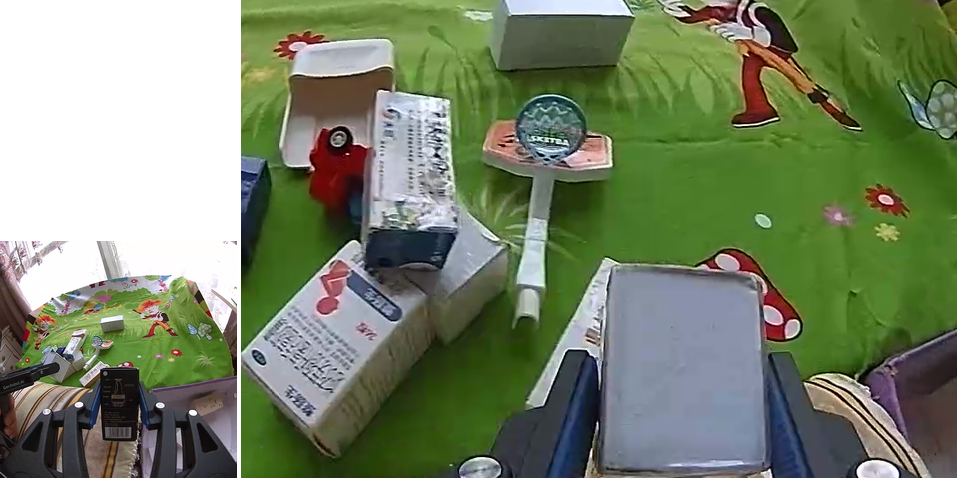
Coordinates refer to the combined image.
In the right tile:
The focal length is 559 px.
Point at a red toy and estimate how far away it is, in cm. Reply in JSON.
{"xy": [337, 164], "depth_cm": 21.7}
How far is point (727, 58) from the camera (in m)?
0.412
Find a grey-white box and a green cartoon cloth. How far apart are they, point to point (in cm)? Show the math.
Grey-white box: at (681, 373), depth ≈ 10.5 cm
Green cartoon cloth: at (776, 173), depth ≈ 34.8 cm
Difference in the image plane ≈ 8.6 cm
Depth difference = 34.8 - 10.5 = 24.3 cm
Straight-line distance = √(difference in the image plane² + depth difference²) = √(8.6² + 24.3²) = 25.8 cm
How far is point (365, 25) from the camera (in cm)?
31.9
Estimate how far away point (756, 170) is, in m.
0.343
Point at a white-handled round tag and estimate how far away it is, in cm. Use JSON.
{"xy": [549, 146], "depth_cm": 26.0}
